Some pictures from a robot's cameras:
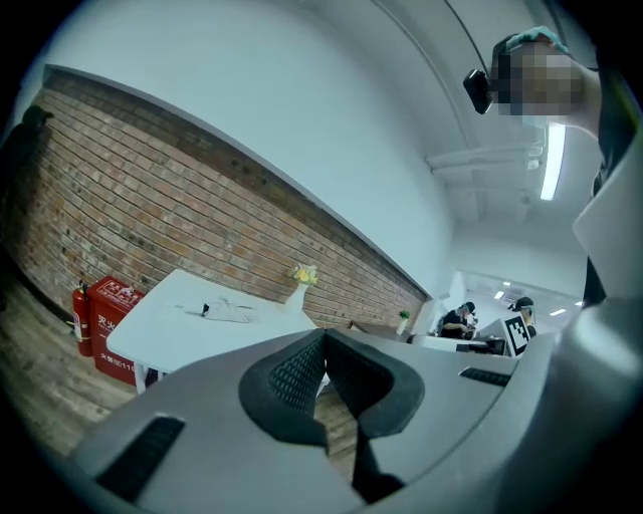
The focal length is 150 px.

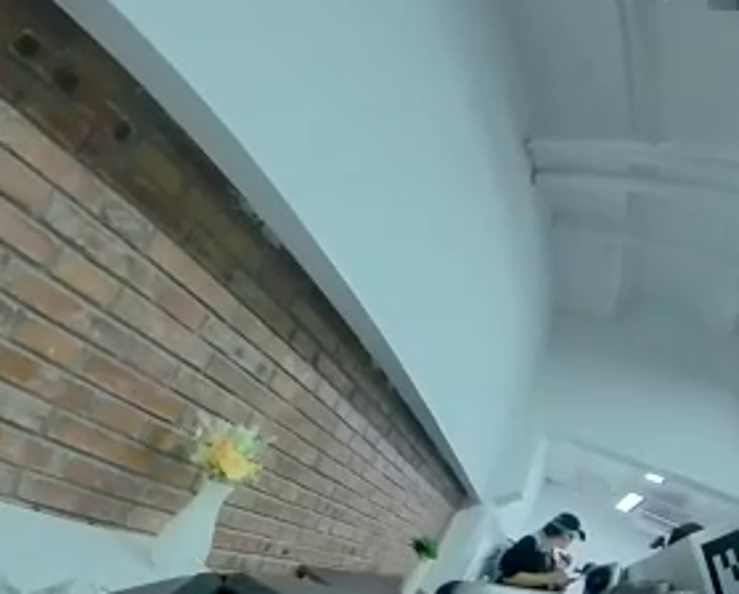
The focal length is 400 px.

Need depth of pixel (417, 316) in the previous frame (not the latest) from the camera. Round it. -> 91 inches
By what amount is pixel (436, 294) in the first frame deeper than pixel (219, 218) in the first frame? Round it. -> 64 inches
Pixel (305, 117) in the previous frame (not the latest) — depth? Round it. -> 27 inches
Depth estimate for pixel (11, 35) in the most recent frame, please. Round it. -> 15 inches
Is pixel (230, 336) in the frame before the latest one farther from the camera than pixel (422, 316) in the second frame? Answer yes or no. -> No
